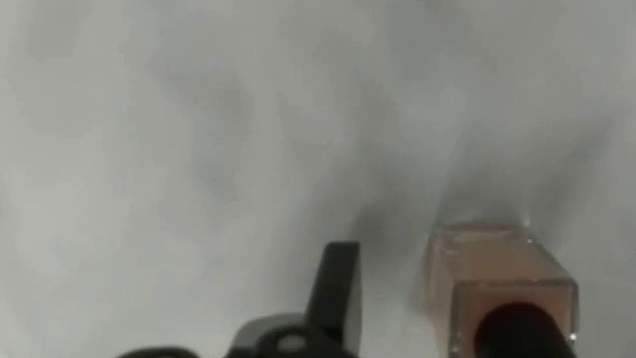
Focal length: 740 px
From where this photo was taken, how far away is pixel 249,307? (Unit: mm) Number only. Answer: 197
What's the distance from my viewpoint to the upright peach nail polish at 503,273? (Unit: mm) Number only. Answer: 153
How far is the upright peach nail polish at 503,273 located from pixel 249,307? (Unit: mm) Number only. Answer: 73
Quick one: depth of pixel 140,72? (Unit: mm) Number only. Answer: 186
Quick one: depth of pixel 469,269? (Unit: mm) Number only. Answer: 156
